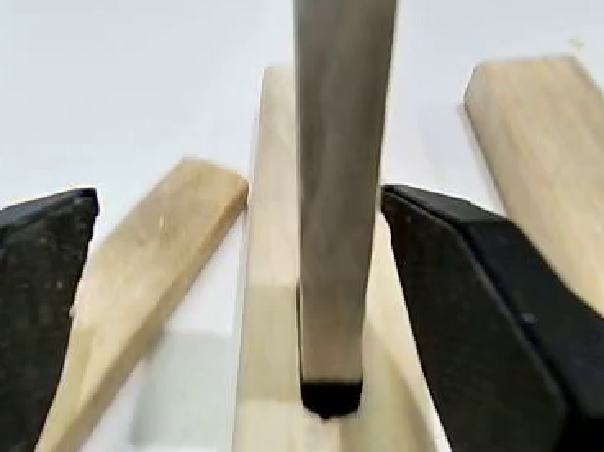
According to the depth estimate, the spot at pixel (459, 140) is 193 mm from the camera.
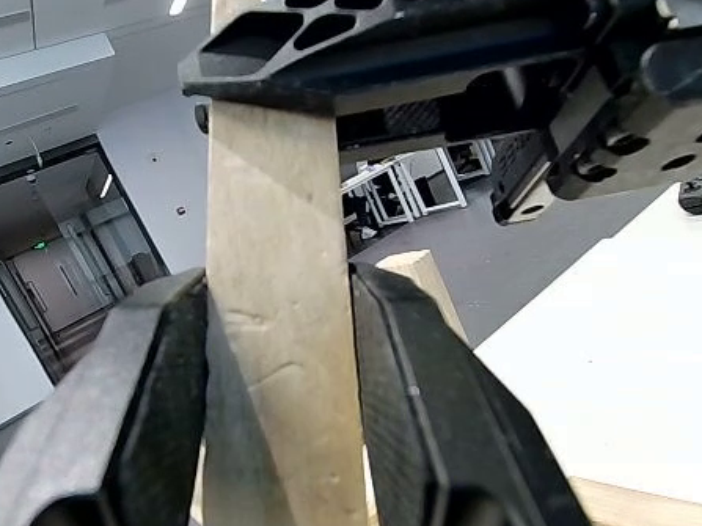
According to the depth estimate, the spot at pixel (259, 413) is 82 mm from the camera.
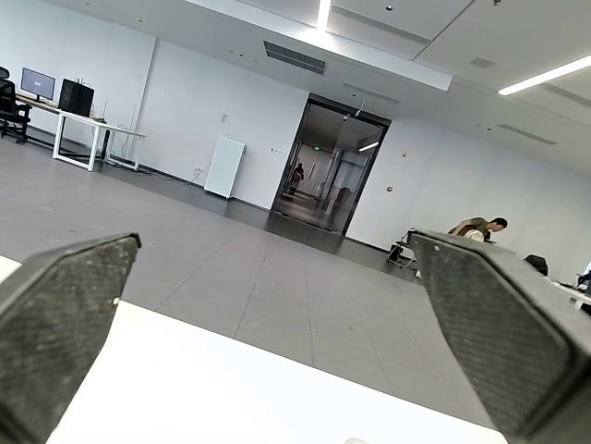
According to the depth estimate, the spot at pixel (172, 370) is 366 mm from the camera.
